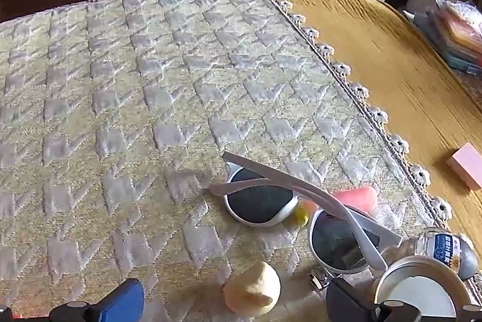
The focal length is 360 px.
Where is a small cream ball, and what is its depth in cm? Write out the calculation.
Location: (252, 288)
Edges: (227, 306), (279, 277)
Apparent span = sqrt((279 - 227)^2 + (306 - 277)^2) = 60 px
Actual span: about 3.1 cm
Depth = focal length * actual span / apparent span = 360 * 3.1 / 60 = 18.6 cm
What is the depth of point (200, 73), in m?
0.309
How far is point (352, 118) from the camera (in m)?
0.303
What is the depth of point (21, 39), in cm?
31.3
